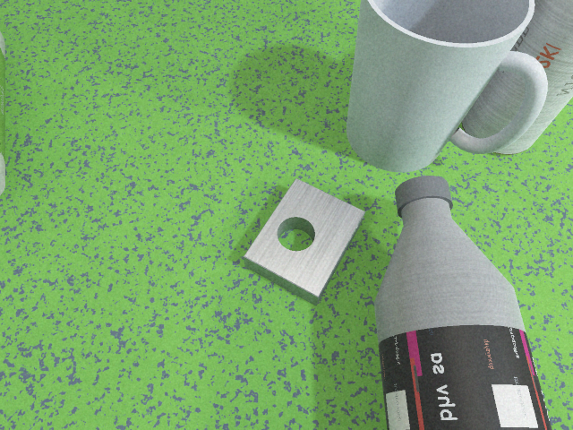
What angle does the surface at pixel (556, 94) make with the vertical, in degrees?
0
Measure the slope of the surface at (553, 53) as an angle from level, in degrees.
90
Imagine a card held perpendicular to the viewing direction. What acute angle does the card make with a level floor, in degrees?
28
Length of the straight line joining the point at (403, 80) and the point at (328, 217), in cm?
8.7
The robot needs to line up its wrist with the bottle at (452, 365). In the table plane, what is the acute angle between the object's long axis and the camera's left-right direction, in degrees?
90
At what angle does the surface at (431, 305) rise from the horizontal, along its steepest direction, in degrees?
28
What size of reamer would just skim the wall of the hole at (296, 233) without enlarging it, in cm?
2.2
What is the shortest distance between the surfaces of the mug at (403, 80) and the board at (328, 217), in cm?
4.4
